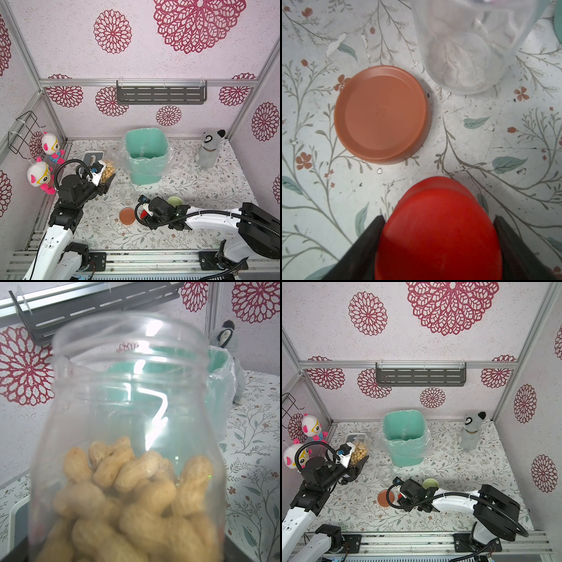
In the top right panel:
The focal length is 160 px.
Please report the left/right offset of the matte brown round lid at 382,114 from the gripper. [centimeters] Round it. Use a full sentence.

Relative to the jaws, the side-to-side position of the matte brown round lid at 382,114 is 5cm left.

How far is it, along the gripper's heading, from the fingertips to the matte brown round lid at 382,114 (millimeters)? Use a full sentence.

Only counting the approach direction, the matte brown round lid at 382,114 is forward of the fingertip plane by 66mm.

